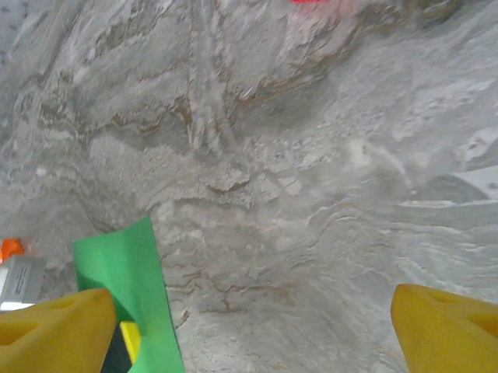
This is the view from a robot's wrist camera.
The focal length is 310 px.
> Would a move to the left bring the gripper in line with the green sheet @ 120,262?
Yes
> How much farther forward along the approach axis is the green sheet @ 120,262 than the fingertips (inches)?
6.8 in along the approach axis.
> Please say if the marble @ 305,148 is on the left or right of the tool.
Right, I think.
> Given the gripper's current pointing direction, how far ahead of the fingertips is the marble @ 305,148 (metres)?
That'd be 0.115 m.
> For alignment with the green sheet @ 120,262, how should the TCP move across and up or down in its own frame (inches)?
It's 5.1 in left and 4.9 in down.
